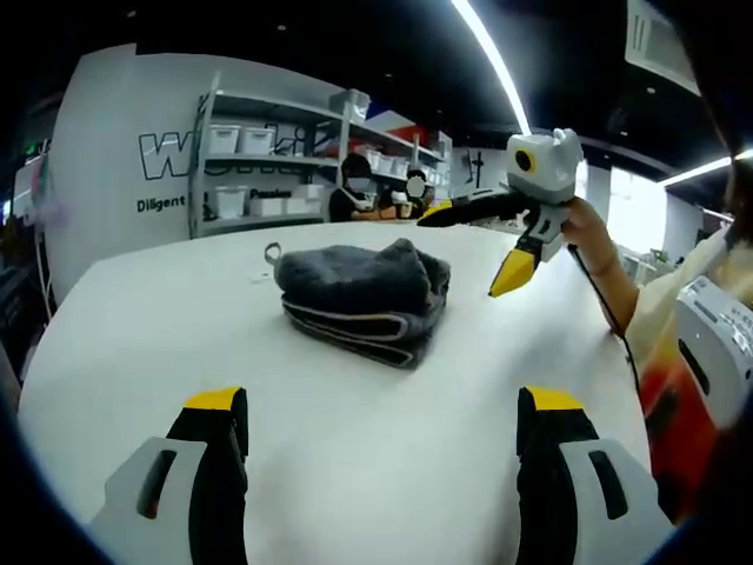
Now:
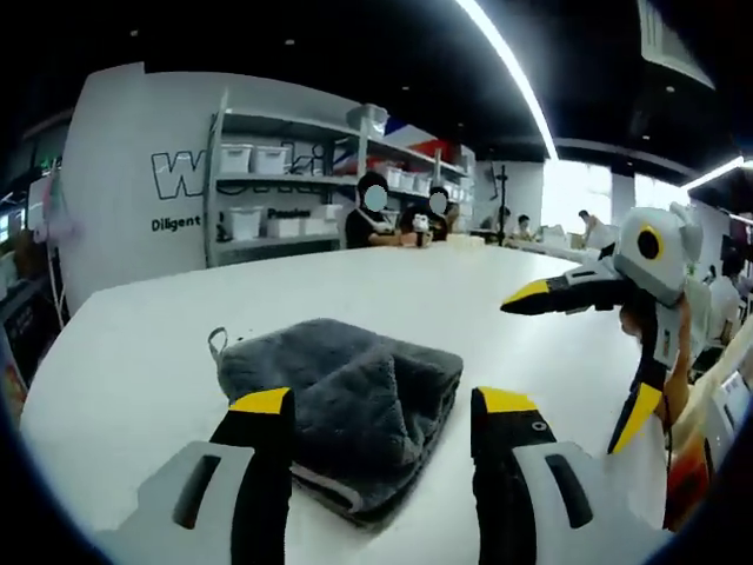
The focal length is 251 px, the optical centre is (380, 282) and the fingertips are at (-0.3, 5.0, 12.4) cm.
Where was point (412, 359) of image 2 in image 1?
[421, 251]
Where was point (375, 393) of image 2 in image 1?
[405, 256]
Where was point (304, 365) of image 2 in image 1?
[342, 265]
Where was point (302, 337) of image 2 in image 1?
[335, 252]
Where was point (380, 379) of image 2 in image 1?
[406, 249]
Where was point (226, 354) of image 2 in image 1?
[284, 256]
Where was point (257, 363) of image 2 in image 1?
[309, 263]
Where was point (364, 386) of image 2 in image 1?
[396, 254]
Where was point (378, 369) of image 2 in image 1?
[404, 244]
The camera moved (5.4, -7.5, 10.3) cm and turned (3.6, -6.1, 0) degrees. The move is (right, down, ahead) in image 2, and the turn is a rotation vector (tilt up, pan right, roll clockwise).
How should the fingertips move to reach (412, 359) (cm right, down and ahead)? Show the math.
In image 1: (421, 251)
Lens distortion: small
With the camera's turn undone = (421, 251) rotated by (-3.6, 6.1, 0) degrees = (449, 266)
Disparity in y = 266 - 359 = -93 px
Pixels from centre = 266 - 282 = -16 px
Depth = (focal length * move down - pixels from centre * move ahead) / disparity = (251 * (-7.5) - (-16) * 10.3) / (-93) = (-1882.5 - (-164.8)) / (-93) = -1717.7 / (-93) = 18.5 cm
Right of the camera ~ 2.4 cm
Down from the camera ~ 5.9 cm
From the fingertips = (right, down, depth) - fingertips = (2.4, 5.9, 18.5) - (-0.3, 5.0, 12.4) = (2.7, 0.9, 6.1) cm
If I closed now, would that point be between the fingertips? no
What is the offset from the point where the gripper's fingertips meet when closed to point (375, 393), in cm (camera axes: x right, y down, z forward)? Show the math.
In image 1: (405, 256)
Lens distortion: too large to triangulate
Depth by eye ~ 13.7 cm
Right of the camera ~ -0.3 cm
Down from the camera ~ 6.5 cm
From the fingertips = (right, down, depth) - fingertips = (-0.3, 6.5, 13.7) - (-0.3, 5.0, 12.4) = (0.0, 1.5, 1.3) cm
If I closed now, would that point be between the fingertips? maybe
